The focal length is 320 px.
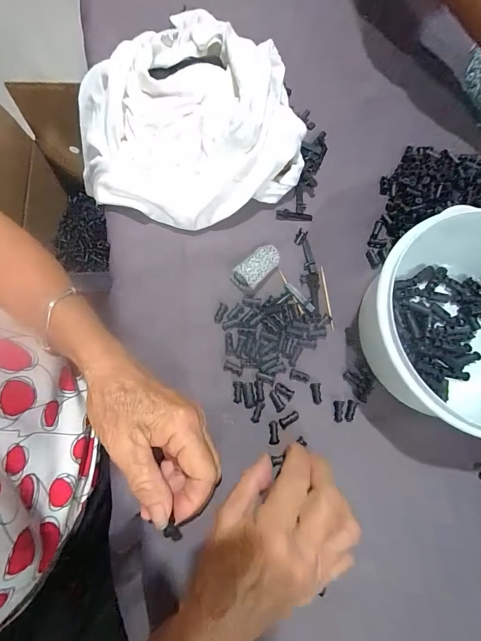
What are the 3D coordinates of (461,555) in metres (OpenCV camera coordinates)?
(0.219, 0.233, 0.318)

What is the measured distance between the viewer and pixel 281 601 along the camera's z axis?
19.0 cm

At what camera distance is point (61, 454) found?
27.3cm

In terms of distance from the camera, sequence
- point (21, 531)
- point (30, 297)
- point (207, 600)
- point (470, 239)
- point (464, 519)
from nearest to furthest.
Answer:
point (207, 600), point (21, 531), point (470, 239), point (30, 297), point (464, 519)

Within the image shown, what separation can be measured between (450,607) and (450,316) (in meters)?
0.26

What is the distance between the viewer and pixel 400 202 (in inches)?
12.25

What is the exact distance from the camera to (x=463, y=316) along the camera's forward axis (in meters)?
0.29

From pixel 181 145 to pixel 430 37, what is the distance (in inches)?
14.41

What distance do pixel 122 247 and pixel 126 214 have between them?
0.03m

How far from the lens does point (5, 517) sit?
0.21 m

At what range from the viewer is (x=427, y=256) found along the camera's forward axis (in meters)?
0.29

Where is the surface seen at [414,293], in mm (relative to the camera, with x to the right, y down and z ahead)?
(160, -25, 295)

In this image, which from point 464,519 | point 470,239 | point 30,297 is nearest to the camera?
point 470,239

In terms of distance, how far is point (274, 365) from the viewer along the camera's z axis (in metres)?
0.28

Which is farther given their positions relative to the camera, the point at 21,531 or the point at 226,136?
the point at 226,136

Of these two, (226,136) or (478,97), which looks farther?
(478,97)

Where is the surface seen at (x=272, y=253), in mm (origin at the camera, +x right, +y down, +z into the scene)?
(30, -61, 294)

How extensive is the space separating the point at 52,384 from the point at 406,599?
0.37 m

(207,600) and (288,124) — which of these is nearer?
(207,600)

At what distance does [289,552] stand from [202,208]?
265 mm

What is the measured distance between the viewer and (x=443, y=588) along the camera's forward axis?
0.30m

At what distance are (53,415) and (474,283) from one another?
15.40 inches

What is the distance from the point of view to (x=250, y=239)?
1.014ft
